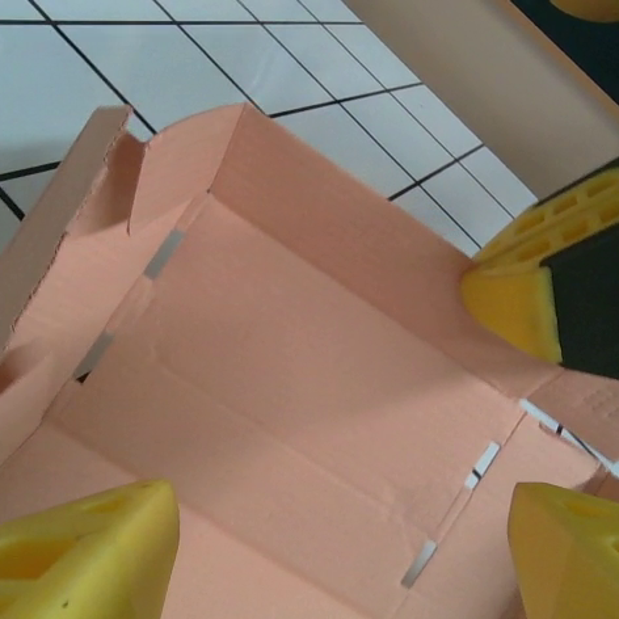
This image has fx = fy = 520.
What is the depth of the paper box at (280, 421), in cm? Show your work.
Real size ≈ 14.6 cm
Edges: (173, 577), (418, 223)
Size in pixels = √((418 - 173)² + (577 - 223)²) = 431 px
Depth = focal length · real size / size in pixels = 520 · 14.6 / 431 = 17.6 cm
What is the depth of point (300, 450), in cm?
18.8
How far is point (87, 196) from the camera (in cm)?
12.9
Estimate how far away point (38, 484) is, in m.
0.17
